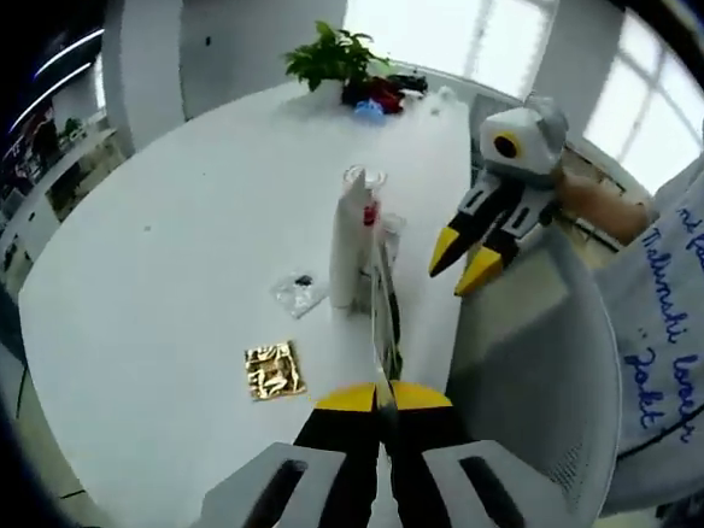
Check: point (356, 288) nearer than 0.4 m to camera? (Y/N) Y.
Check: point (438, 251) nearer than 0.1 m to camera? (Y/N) N.
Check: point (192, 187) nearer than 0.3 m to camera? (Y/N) N.
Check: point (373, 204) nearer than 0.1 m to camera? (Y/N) N.
